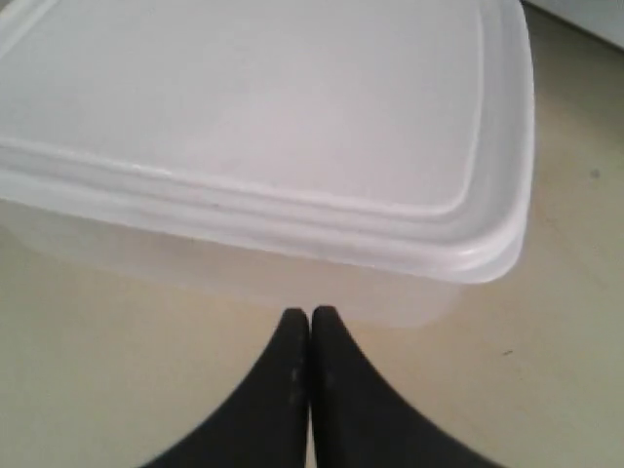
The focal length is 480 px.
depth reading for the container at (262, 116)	5.8 inches
